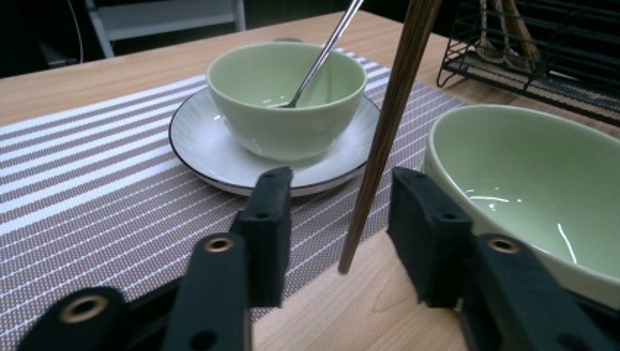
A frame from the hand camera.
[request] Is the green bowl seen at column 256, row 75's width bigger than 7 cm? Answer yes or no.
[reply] yes
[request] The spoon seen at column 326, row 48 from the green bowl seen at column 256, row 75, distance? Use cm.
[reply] 6.6
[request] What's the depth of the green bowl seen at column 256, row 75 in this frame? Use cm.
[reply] 28.4
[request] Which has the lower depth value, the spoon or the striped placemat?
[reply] striped placemat
